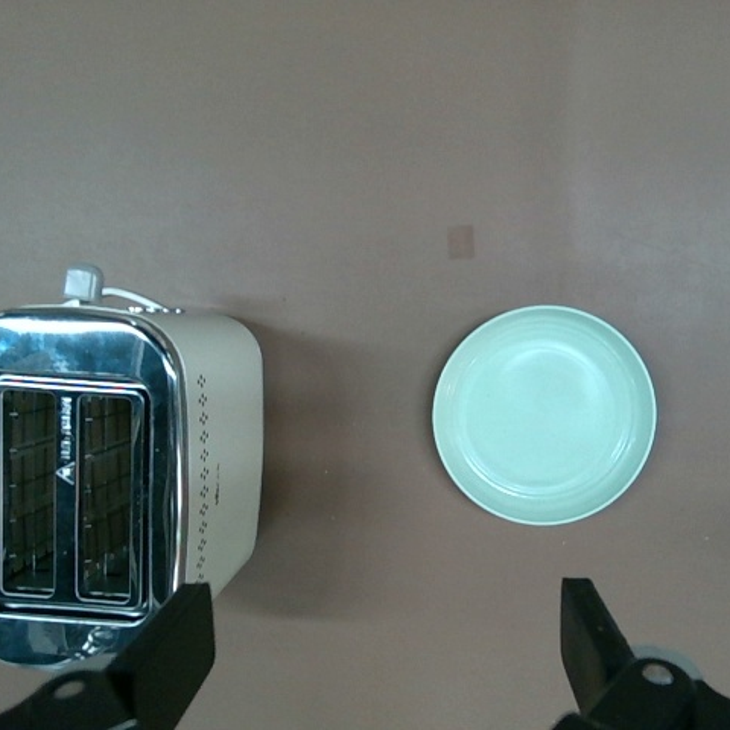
How should the jaws travel relative to themselves to get to the plate at (546, 399)?
Answer: right by 4.7 in, up by 0.2 in, forward by 14.9 in
Approach-axis distance from fingertips to the toaster at (110, 440), please.
Answer: around 9.4 in
Right or left: which way to slide the gripper toward the toaster at (110, 440)?
Answer: left
